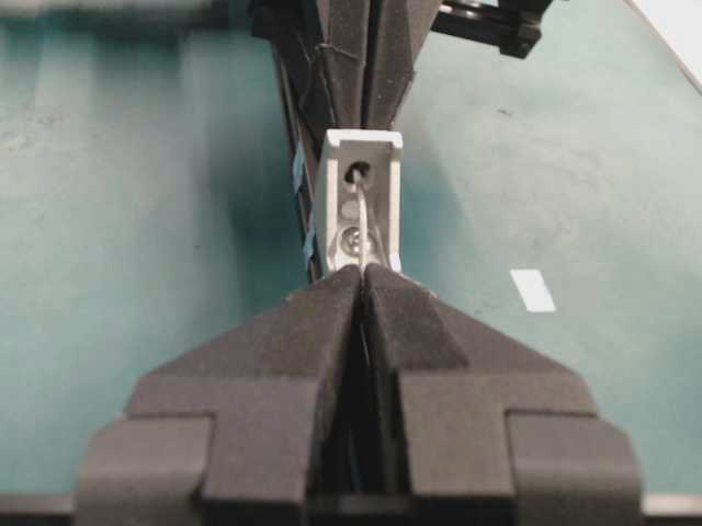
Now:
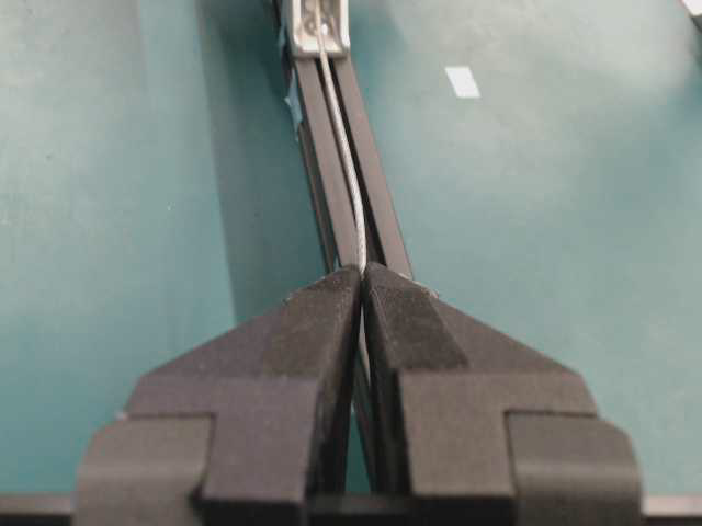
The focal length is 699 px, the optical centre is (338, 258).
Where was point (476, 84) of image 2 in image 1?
[550, 294]
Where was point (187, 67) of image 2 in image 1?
[187, 266]
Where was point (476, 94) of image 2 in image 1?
[550, 308]
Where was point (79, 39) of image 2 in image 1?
[56, 226]
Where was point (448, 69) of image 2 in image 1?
[514, 273]
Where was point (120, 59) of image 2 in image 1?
[104, 254]
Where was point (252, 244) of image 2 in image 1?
out of view
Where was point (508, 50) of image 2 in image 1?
[584, 246]
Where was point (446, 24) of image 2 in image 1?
[508, 210]
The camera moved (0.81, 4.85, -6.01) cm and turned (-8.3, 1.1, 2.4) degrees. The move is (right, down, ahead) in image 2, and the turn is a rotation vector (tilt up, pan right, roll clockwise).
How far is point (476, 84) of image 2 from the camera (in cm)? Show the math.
Same point in image 1: (550, 294)
Lens distortion: small
Corrected for the turn = (550, 294) rotated by (8.3, -1.1, -2.4) degrees = (535, 184)
Parallax in y = 184 - 84 = 100 px
Pixels from centre = 184 - 258 = -74 px
Depth = (focal length * move down - pixels from centre * move ahead) / parallax = (699 * 4.85 - (-74) * (-6.01)) / 100 = (3390.15 - 444.74) / 100 = 2945.41 / 100 = 29.5 cm
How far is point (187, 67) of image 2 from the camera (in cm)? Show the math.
Same point in image 1: (187, 266)
Lens distortion: small
Corrected for the turn = (187, 266) rotated by (8.3, -1.1, -2.4) degrees = (170, 171)
Parallax in y = 171 - 67 = 104 px
Pixels from centre = 171 - 258 = -87 px
Depth = (focal length * move down - pixels from centre * move ahead) / parallax = (699 * 4.85 - (-87) * (-6.01)) / 104 = (3390.15 - 522.87) / 104 = 2867.28 / 104 = 27.6 cm
